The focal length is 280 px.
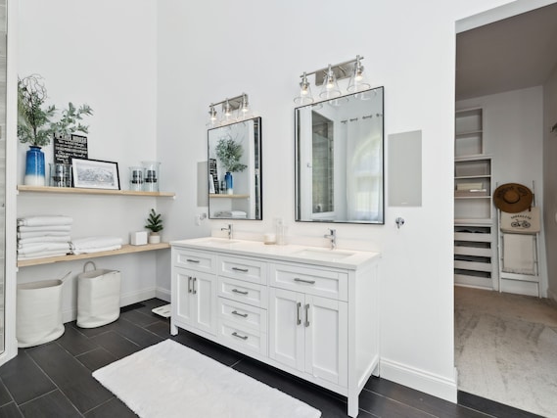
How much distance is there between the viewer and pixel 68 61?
2797mm

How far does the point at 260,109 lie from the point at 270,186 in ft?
2.40

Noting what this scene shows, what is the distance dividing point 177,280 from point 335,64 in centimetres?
225

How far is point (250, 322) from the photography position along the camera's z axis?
2.01 metres

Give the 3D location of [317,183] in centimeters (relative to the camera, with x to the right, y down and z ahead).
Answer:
(32, -21, 232)

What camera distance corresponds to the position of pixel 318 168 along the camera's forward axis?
231 centimetres

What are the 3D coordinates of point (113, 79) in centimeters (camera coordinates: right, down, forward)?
(-187, -146, 315)

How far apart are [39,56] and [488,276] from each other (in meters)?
6.06

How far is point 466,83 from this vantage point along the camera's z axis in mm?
3858

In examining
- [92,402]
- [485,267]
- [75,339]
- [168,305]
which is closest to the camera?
[92,402]

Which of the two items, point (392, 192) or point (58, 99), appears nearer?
point (392, 192)

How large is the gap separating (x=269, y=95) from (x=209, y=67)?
95 centimetres

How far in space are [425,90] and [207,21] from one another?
8.11 ft

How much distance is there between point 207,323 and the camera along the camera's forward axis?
2274mm

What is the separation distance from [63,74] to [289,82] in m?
2.27

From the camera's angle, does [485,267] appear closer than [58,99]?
No

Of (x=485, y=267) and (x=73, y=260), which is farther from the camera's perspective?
(x=485, y=267)

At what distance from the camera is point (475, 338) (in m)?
2.53

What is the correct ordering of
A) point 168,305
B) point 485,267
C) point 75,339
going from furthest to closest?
point 485,267, point 168,305, point 75,339

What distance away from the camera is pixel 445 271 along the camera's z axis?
5.82 feet

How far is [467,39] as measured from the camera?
2.81m

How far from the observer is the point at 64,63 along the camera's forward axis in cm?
277

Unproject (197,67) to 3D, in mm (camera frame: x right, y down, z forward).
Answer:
(-912, -1590, 3129)
